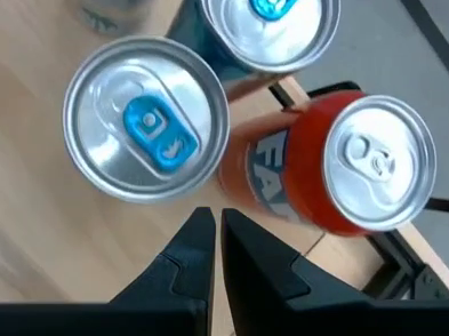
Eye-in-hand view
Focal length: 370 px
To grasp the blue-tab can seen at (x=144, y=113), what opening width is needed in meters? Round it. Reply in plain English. Edge to edge, the blue-tab can seen at (x=144, y=113) spans 0.05 m.
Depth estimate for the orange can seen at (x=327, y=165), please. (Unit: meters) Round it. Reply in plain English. Looking through the camera, the orange can seen at (x=327, y=165) is about 0.14 m away.
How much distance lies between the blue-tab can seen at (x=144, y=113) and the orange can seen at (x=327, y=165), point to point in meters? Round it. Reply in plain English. Measured in 3D, the distance from the blue-tab can seen at (x=144, y=113) to the orange can seen at (x=327, y=165) is 0.08 m.
